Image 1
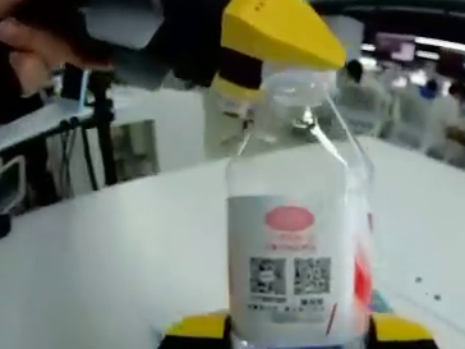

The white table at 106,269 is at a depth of 29.4 centimetres.
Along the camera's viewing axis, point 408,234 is 32.7 centimetres out.
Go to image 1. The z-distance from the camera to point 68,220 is 39.7 centimetres.
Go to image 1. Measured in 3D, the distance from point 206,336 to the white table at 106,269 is 26.2 centimetres.
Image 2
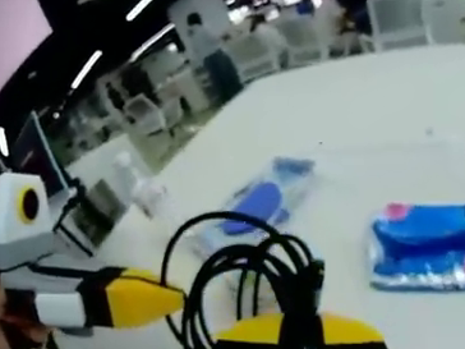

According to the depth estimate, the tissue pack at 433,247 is 19.8 centimetres from the camera.
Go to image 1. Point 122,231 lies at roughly 37.0 centimetres from the camera.
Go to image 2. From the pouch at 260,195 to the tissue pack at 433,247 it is 27.3 centimetres.
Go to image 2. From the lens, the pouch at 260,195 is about 42.7 centimetres away.
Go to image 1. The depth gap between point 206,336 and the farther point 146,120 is 173.9 centimetres.
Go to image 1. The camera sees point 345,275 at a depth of 7.1 centimetres.
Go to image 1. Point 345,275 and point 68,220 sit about 45.7 centimetres from each other.
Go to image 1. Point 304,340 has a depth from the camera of 7.0 centimetres.
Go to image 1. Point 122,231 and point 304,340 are 35.3 centimetres apart.
